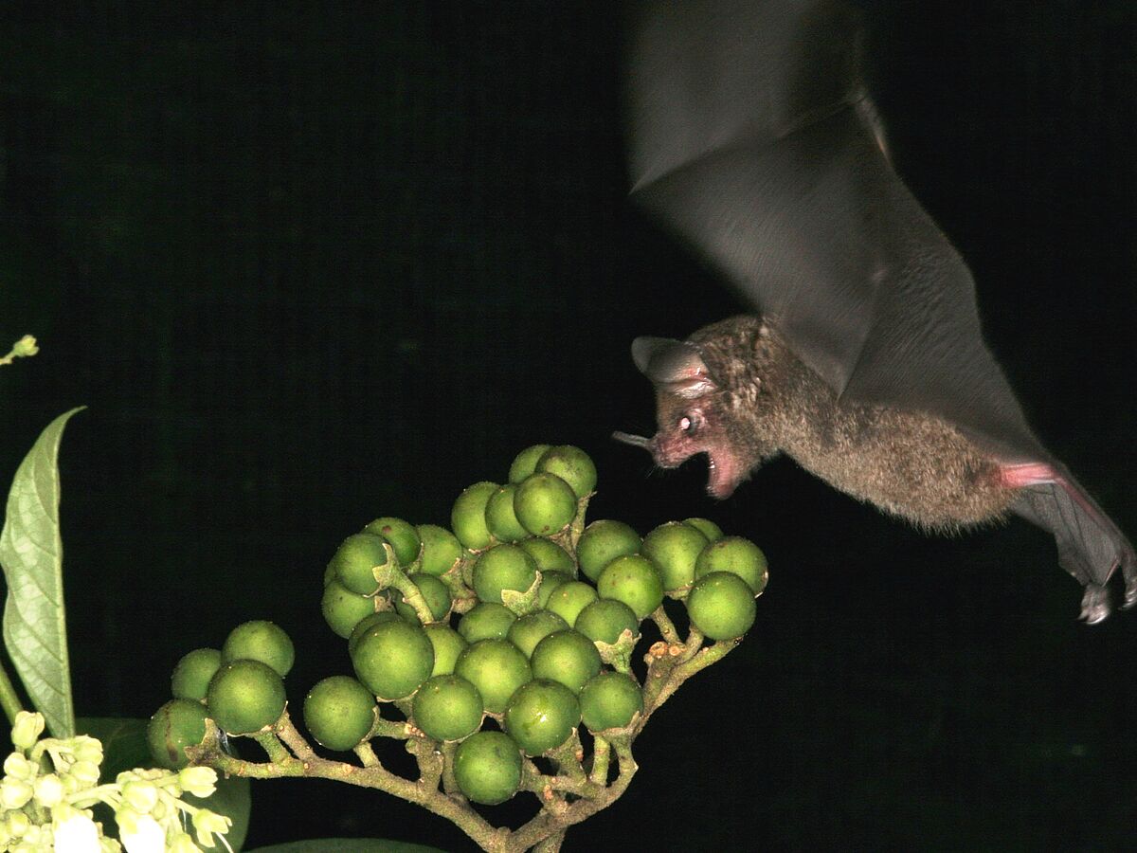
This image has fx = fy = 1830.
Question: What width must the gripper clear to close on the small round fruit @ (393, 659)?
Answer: approx. 1.2 centimetres

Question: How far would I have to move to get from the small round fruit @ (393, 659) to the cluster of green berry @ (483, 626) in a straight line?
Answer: approx. 1.9 centimetres

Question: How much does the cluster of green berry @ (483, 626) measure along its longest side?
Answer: approx. 9.7 centimetres

